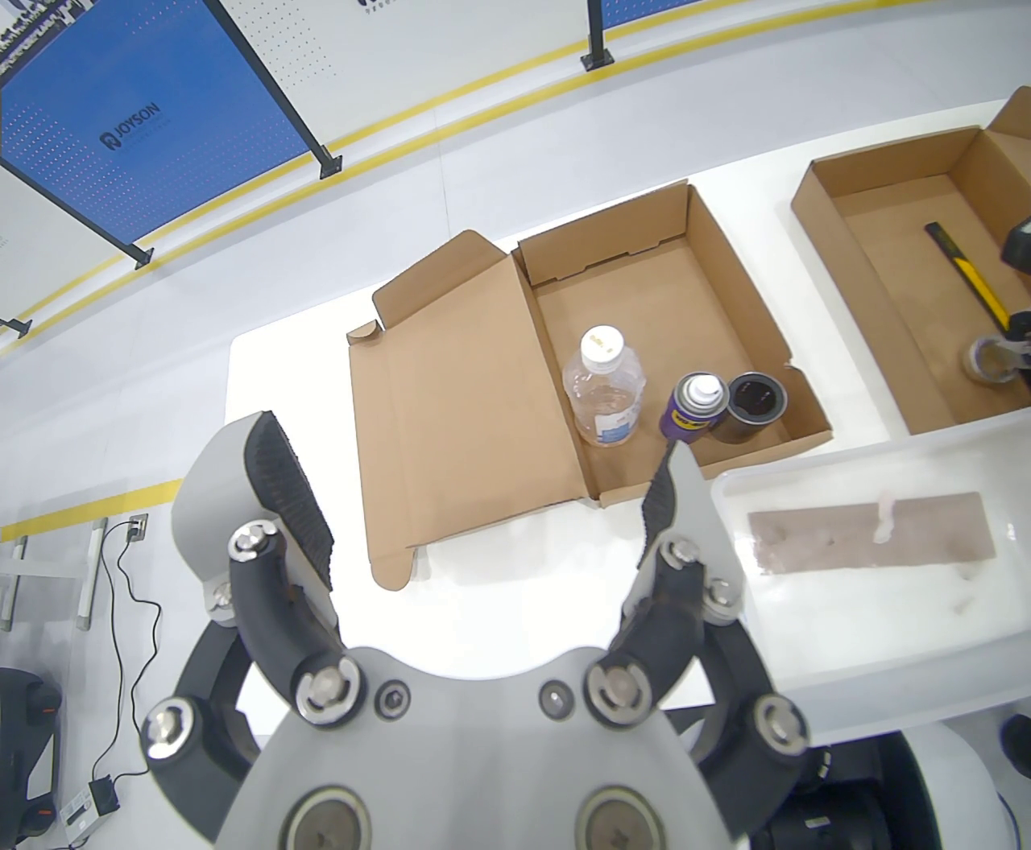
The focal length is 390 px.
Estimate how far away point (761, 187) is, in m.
0.472
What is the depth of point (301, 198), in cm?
207.8
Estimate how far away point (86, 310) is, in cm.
243.2
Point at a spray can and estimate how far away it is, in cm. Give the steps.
Location: (696, 406)
Edge pixels: (670, 398), (719, 419)
Apparent size = √((719 − 670)² + (419 − 398)²) = 53 px
True size ≈ 4.4 cm
Distance from the camera = focal length × true size ÷ apparent size = 390 × 4.4 ÷ 53 = 32.4 cm
